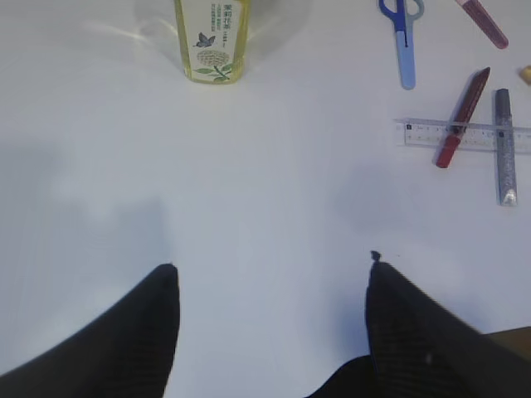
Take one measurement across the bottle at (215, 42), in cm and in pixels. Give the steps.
Physical size ≈ 5.8 cm
Opposite edges: (179, 42), (246, 42)
Size in pixels = 246 − 179 = 67 px
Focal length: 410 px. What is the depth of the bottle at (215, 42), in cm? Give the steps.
Distance from the camera = focal length × physical size / size in pixels = 410 × 5.8 / 67 = 35.5 cm
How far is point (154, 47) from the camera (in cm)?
41.8
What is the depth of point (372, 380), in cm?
36.1
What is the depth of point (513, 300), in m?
0.397
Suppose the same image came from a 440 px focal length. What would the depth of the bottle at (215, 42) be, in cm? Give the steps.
Distance from the camera = focal length × physical size / size in pixels = 440 × 5.8 / 67 = 38.1 cm
